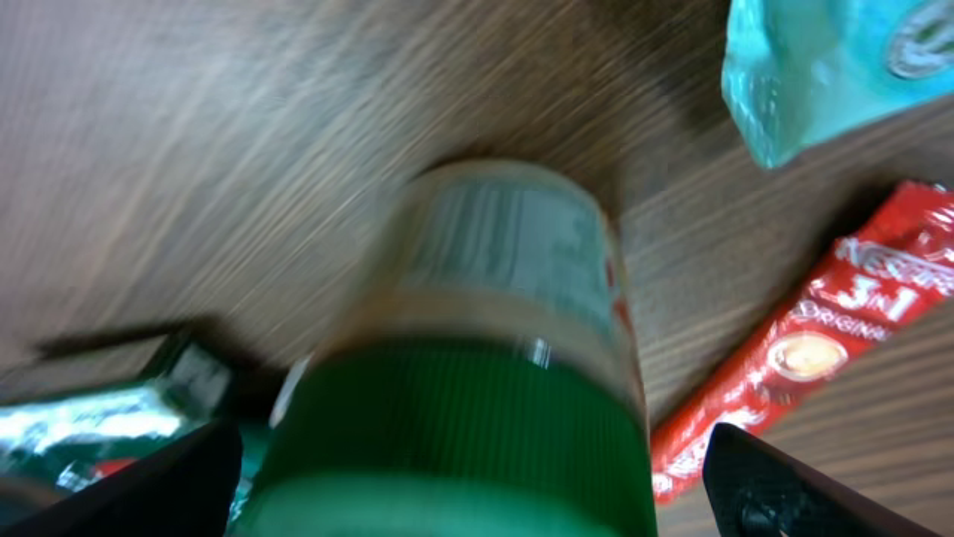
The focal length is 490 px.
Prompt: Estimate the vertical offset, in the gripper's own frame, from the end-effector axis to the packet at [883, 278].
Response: 0.020 m up

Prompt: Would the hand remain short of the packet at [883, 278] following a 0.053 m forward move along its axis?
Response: no

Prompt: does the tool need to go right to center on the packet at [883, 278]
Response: yes

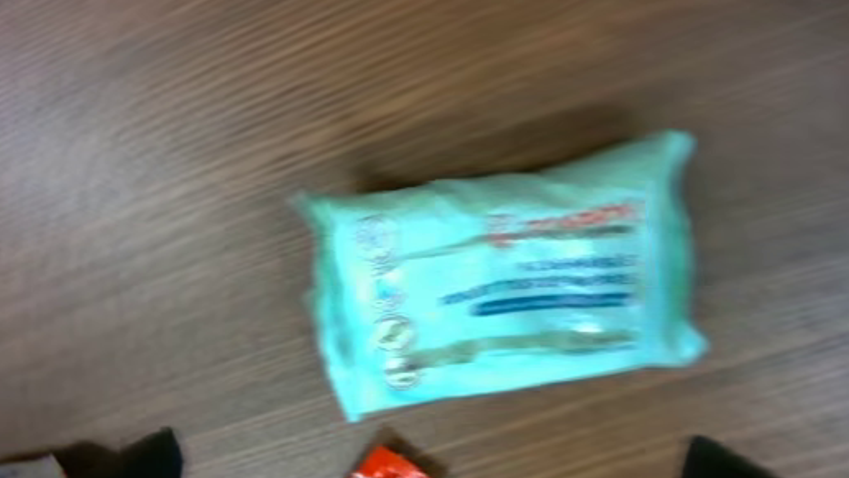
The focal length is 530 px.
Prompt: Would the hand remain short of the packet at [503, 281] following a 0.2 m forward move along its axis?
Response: no

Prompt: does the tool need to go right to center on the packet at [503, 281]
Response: yes

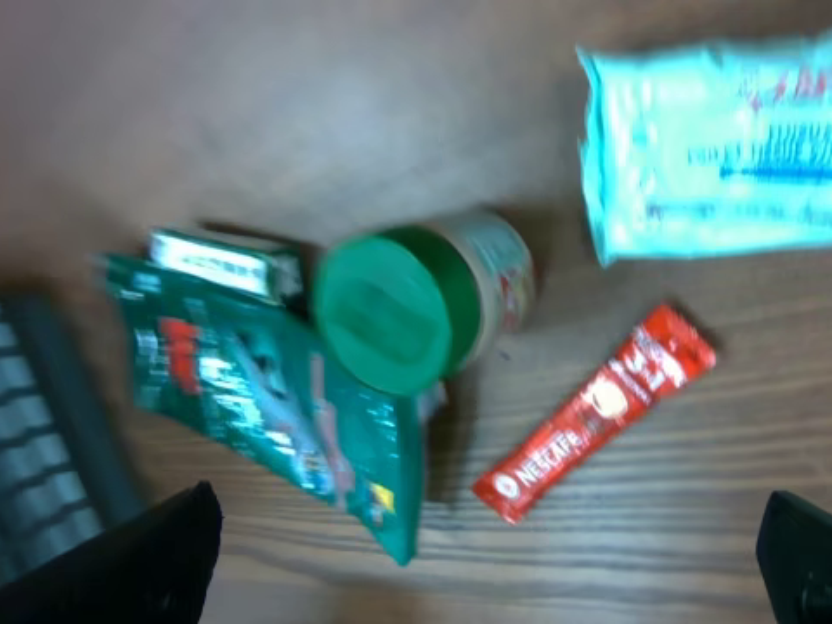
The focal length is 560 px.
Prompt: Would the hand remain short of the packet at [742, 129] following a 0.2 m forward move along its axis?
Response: no

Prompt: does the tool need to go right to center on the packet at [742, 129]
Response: yes

